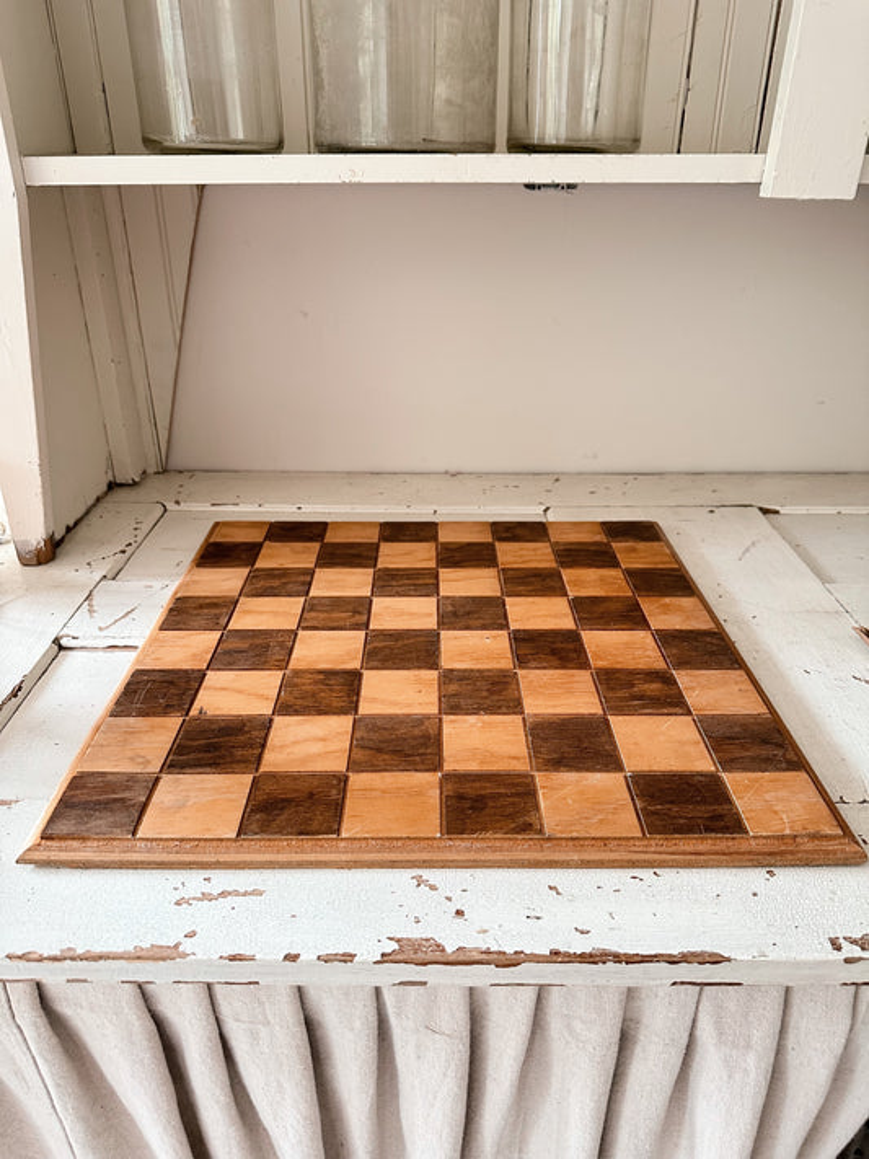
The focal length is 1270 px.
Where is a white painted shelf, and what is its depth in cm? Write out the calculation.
Position in the image: (408, 167)
Edge pixels: (30, 167), (760, 167)
Size in the image = 760 - 30 = 730 px
Actual size ~ 66.0 cm
Distance from the camera = focal length * actual size / size in the image = 1270 * 66.0 / 730 = 114.8 cm
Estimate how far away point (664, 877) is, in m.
0.87
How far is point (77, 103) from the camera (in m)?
1.35
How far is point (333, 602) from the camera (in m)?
1.21
